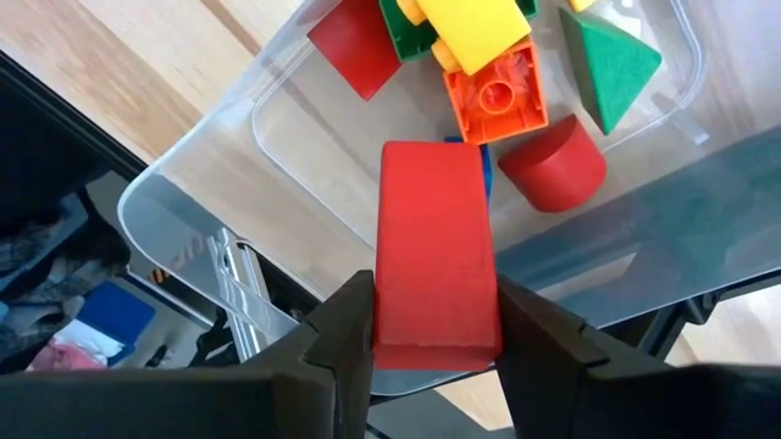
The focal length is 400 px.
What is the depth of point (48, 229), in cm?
72.9
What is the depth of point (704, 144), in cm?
17.2
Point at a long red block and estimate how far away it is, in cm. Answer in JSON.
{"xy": [435, 249], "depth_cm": 9.7}
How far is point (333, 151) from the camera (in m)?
0.20
